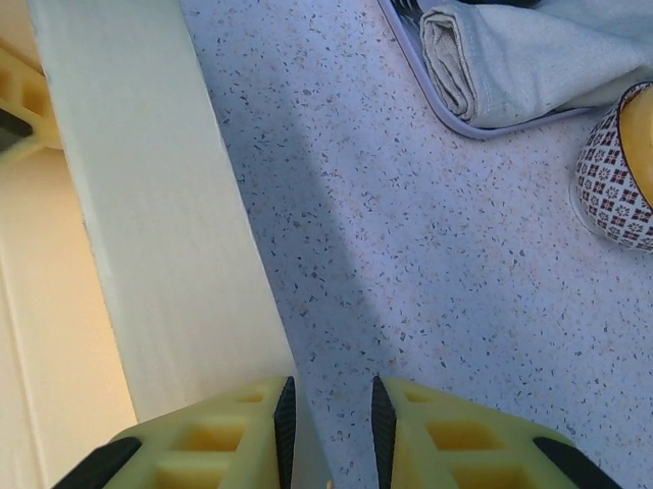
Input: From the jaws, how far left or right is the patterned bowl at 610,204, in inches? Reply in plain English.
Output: Laterally, the patterned bowl at 610,204 lies away from the gripper tips by 6.6 inches right.
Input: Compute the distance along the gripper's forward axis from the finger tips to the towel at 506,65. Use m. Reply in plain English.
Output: Ignoring sideways offset, the towel at 506,65 is ahead of the fingertips along the tool axis by 0.224 metres.
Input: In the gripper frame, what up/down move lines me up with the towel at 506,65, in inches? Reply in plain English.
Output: For the arm to point straight at the towel at 506,65, its up/down shift in the end effector's frame is 2.6 inches up.
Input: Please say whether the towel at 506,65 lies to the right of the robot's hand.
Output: Yes.
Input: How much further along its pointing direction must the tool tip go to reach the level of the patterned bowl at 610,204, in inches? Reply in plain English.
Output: Along the gripper's pointing direction, the patterned bowl at 610,204 lies ahead of the fingertips by 6.2 inches.
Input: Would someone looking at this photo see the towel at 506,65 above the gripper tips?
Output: Yes.
